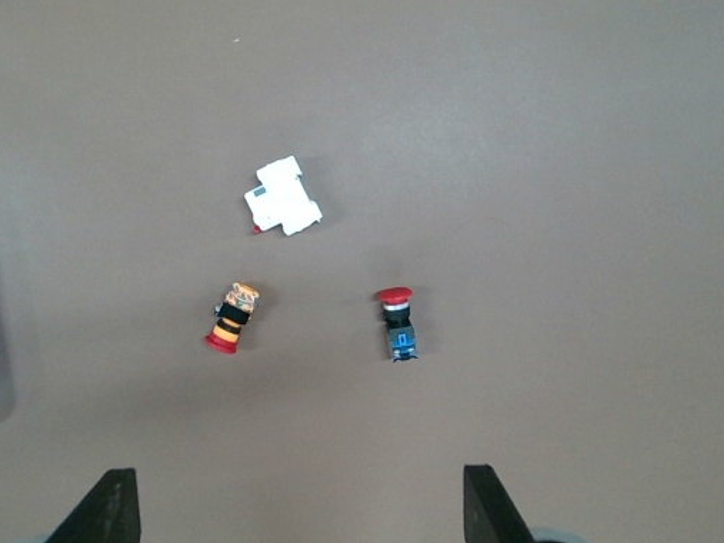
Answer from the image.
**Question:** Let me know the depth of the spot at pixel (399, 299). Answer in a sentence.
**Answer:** Measured from the camera, the spot at pixel (399, 299) is 61.1 centimeters away.

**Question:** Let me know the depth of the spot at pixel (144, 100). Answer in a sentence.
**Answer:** Measured from the camera, the spot at pixel (144, 100) is 60.5 centimeters away.

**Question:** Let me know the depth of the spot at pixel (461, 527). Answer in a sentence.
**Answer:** Measured from the camera, the spot at pixel (461, 527) is 68.5 centimeters away.

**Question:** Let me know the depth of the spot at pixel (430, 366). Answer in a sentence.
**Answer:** Measured from the camera, the spot at pixel (430, 366) is 65.7 centimeters away.

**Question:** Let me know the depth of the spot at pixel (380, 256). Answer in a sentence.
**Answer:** Measured from the camera, the spot at pixel (380, 256) is 63.8 centimeters away.

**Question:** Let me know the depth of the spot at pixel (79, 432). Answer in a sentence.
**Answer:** Measured from the camera, the spot at pixel (79, 432) is 65.1 centimeters away.

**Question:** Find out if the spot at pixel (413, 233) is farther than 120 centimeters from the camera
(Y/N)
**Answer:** N

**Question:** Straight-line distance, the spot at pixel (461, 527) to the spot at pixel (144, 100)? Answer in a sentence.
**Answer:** The spot at pixel (144, 100) lies at a distance from the spot at pixel (461, 527) of about 63.1 centimeters.

